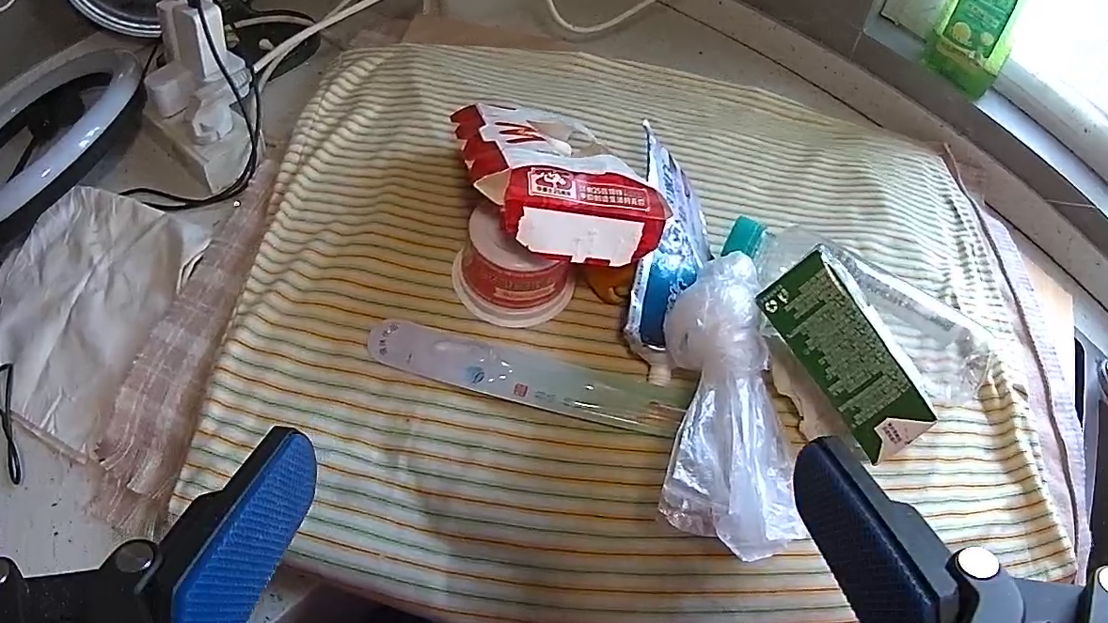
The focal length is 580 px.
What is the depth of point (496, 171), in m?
0.271
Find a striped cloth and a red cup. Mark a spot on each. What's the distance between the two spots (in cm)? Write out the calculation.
Striped cloth: pixel (508, 507), depth ≈ 25.5 cm
Red cup: pixel (513, 286), depth ≈ 30.8 cm
Gap in the image plane ≈ 10.3 cm
Depth gap = 30.8 − 25.5 = 5.3 cm
Distance = √(gap in the image plane² + depth gap²) = √(10.3² + 5.3²) = 11.6 cm
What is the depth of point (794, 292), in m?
0.253
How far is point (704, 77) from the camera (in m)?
0.574
